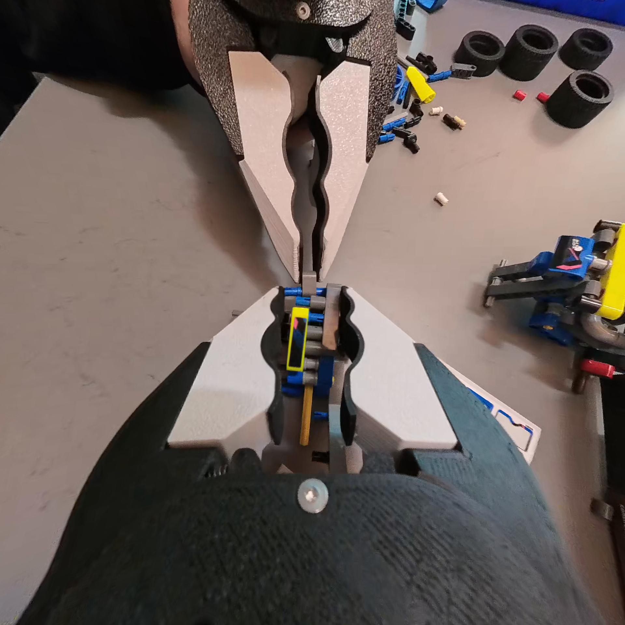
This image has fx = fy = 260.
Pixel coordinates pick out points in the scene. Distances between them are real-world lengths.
Straight-line distance, the point at 418,435 to the point at 609,392: 19.5 cm.
The picture puts the point at 246,106 at a depth of 11.4 cm.
The scene depth at the point at 54,456 is 14.5 cm.
Measured from the camera, the point at 406,284 is 19.1 cm away.
